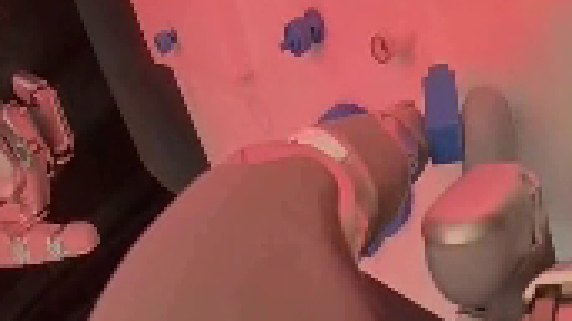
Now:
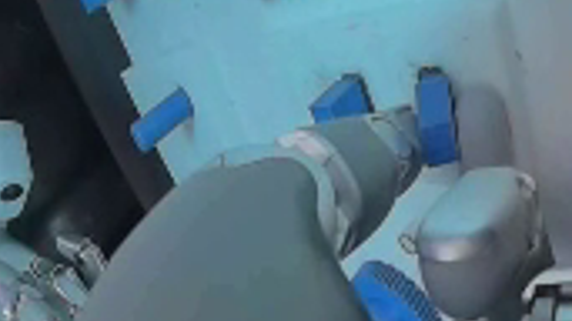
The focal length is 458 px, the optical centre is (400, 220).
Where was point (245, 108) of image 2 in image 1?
out of view
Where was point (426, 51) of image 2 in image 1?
out of view
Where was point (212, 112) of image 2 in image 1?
out of view
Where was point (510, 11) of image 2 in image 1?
out of view
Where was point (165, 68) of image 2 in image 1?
out of view
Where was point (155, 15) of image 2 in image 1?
out of view
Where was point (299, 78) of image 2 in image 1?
out of view
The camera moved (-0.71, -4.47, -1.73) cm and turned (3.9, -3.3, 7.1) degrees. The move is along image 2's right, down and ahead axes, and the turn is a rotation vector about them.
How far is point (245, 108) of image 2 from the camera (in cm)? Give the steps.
Match in image 1: out of view, so can't triangulate
Depth by eye ≈ 23.1 cm
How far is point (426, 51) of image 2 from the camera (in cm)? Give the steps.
Match in image 1: out of view, so can't triangulate
Depth by eye ≈ 13.3 cm
